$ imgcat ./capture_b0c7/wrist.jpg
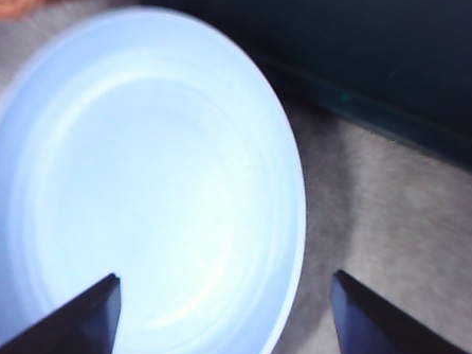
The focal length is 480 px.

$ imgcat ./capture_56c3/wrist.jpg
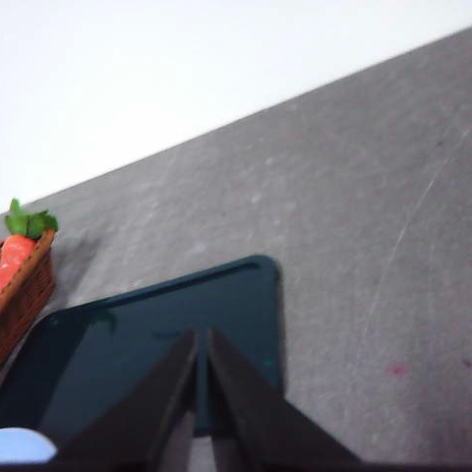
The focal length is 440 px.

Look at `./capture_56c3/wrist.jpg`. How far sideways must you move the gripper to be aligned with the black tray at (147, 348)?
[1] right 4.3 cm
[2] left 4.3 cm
2
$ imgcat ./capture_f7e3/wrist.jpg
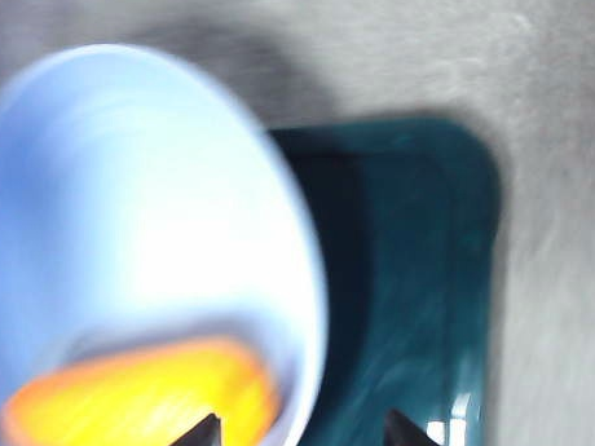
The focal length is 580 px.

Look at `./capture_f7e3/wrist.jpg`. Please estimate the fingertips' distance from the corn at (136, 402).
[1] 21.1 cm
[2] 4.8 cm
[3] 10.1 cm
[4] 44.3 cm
3
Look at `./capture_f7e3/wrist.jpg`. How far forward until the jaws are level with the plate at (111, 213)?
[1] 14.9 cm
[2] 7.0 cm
1
